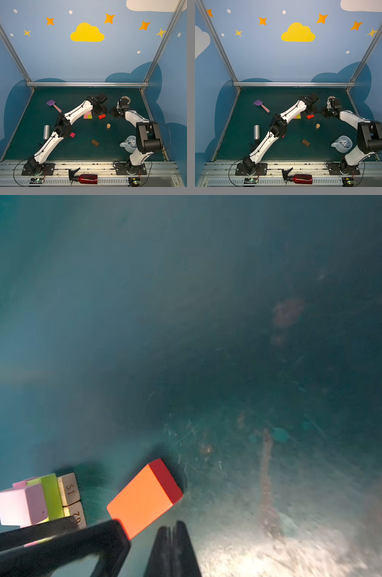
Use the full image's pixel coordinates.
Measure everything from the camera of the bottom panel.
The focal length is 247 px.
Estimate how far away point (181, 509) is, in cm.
17.0
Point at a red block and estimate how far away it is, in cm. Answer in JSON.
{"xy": [138, 499], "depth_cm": 17.3}
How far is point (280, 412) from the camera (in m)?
0.131
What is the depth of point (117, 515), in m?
0.188
